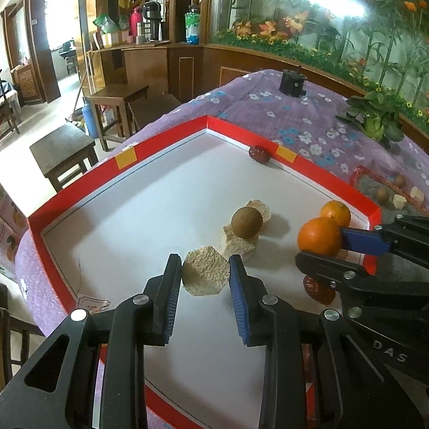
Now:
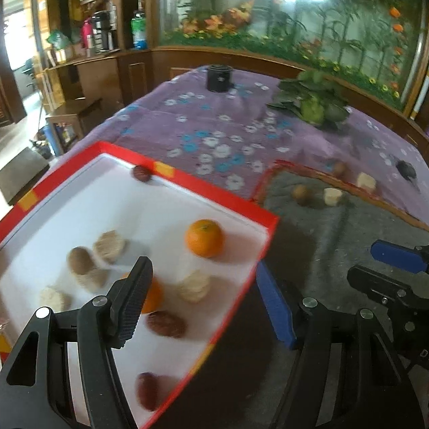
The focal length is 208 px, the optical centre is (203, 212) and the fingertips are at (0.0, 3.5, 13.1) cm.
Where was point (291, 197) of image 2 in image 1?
[373, 197]
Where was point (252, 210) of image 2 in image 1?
[360, 200]
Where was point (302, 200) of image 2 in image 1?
[381, 201]
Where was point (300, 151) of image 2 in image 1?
[372, 161]
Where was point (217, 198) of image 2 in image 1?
[332, 187]
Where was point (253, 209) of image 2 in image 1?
[361, 199]
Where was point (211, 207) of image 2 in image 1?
[325, 195]
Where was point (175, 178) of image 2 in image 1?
[294, 164]
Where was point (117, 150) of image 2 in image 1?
[229, 127]
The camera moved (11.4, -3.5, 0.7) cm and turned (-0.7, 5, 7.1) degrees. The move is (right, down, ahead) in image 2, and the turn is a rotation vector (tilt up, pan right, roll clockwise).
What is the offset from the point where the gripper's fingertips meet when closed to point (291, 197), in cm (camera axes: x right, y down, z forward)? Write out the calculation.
Same point in image 1: (373, 197)
Lens distortion: too large to triangulate
Depth ≈ 23.8 cm
Right of the camera ≈ 10.7 cm
Down from the camera ≈ -1.7 cm
Offset = (right, down, depth) - fingertips = (10.7, -1.7, 23.8) - (0.0, 3.5, 13.1) = (10.7, -5.2, 10.7) cm
Would closing now pinch that exact spot? no
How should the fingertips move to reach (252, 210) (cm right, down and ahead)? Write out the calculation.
Same point in image 1: (360, 200)
Lens distortion: too large to triangulate
Depth ≈ 19.6 cm
Right of the camera = (x - centre x) · depth / focal length = (252 - 203) · 19.6 / 208 = 4.6 cm
Down from the camera = (y - centre y) · depth / focal length = (210 - 212) · 19.6 / 208 = -0.2 cm
Offset = (right, down, depth) - fingertips = (4.6, -0.2, 19.6) - (0.0, 3.5, 13.1) = (4.6, -3.7, 6.5) cm
Would closing now pinch that exact spot? no
